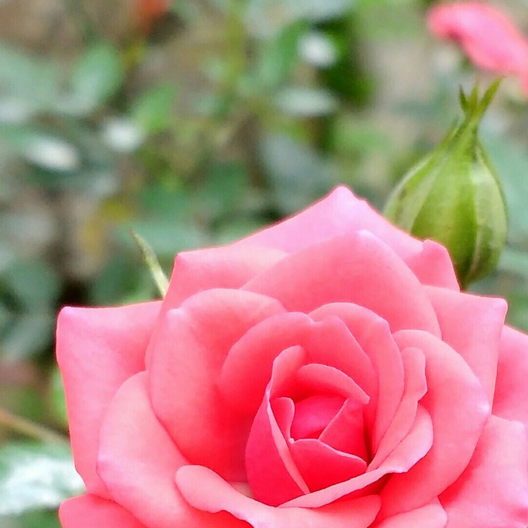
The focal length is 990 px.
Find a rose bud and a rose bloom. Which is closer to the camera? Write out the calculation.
Rose bud: at (456, 196), depth ≈ 13.7 cm
Rose bloom: at (319, 465), depth ≈ 11.1 cm
Depths: 11.1 < 13.7
Closer to the camera: rose bloom
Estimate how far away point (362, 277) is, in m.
0.114
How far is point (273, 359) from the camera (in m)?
0.115
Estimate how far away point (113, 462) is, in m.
0.105
